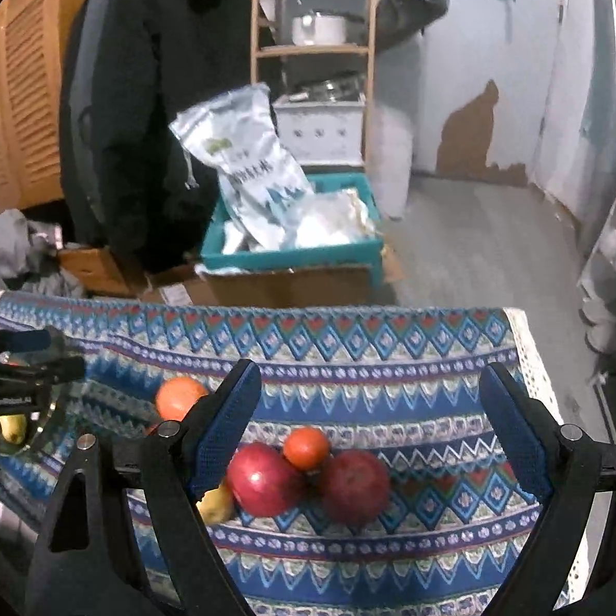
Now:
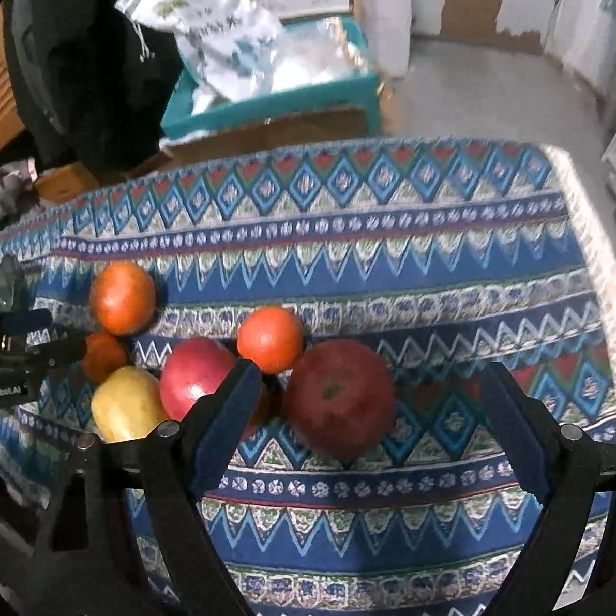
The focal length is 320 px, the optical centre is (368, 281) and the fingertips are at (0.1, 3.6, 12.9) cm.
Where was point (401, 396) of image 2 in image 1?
[393, 489]
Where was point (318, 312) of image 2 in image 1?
[337, 432]
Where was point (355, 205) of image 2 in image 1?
[364, 359]
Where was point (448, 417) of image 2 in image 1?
[425, 502]
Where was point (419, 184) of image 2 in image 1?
[410, 346]
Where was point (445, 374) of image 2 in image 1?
[424, 475]
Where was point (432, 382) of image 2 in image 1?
[415, 481]
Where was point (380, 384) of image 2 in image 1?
[383, 477]
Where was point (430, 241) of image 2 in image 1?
[416, 387]
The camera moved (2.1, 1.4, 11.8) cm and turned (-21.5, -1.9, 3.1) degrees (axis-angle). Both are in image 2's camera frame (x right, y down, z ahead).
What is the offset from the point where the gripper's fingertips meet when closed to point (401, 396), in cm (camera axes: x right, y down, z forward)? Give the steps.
Match in image 1: (393, 489)
Lens distortion: too large to triangulate
Depth: about 20.8 cm
Right of the camera: about 2.3 cm
Down from the camera: about 7.8 cm
From the fingertips = (right, down, depth) - fingertips = (2.3, 7.8, 20.8) - (0.1, 3.6, 12.9) = (2.2, 4.2, 7.9) cm
Would the fingertips close on that exact spot? no
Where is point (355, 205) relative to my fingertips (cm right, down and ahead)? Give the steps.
Match in image 1: (364, 359)
Lens distortion: too large to triangulate
Depth: about 26.6 cm
Right of the camera: about -1.1 cm
Down from the camera: about -6.5 cm
From the fingertips = (right, down, depth) - fingertips = (-1.1, -6.5, 26.6) - (0.1, 3.6, 12.9) = (-1.2, -10.1, 13.7) cm
Would the fingertips close on that exact spot? no
